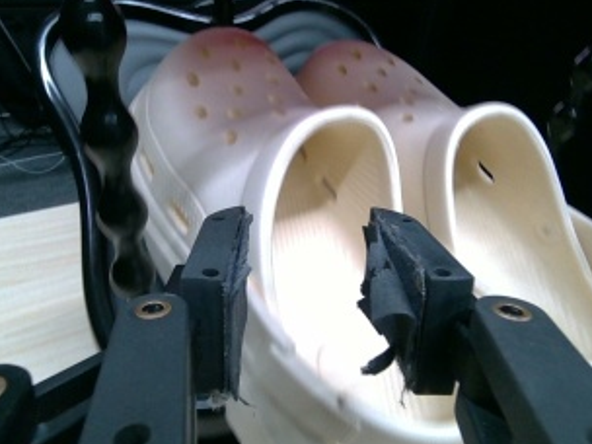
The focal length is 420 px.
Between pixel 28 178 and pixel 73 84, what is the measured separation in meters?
1.626

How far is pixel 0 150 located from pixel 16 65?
1.211 feet

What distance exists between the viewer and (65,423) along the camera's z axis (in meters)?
0.061

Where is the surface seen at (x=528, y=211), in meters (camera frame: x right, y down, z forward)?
(0.122, -0.006, 0.228)

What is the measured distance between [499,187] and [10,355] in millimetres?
360

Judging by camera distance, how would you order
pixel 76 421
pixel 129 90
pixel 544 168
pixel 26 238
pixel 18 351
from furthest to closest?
pixel 26 238 → pixel 18 351 → pixel 129 90 → pixel 544 168 → pixel 76 421

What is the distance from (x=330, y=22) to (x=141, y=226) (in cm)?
31.0

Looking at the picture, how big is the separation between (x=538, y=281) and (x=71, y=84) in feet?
0.981

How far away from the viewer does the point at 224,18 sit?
32.8 cm

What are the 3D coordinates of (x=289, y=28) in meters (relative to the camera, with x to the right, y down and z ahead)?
(-0.006, -0.166, 0.361)

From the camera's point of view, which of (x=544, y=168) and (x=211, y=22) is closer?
(x=544, y=168)

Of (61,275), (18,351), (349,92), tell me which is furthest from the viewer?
(61,275)

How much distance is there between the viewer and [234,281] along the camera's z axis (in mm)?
82

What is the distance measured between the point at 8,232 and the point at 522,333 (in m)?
0.496

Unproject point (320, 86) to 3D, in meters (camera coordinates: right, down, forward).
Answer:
(0.014, -0.081, 0.254)

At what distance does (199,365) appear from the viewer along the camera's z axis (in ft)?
0.254

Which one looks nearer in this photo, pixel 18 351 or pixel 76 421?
pixel 76 421

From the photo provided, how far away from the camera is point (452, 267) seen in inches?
3.06

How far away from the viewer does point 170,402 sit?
53mm

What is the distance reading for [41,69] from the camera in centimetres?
24.8

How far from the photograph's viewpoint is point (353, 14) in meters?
0.389

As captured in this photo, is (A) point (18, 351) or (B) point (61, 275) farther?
(B) point (61, 275)

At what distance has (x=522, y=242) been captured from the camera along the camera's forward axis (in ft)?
0.761
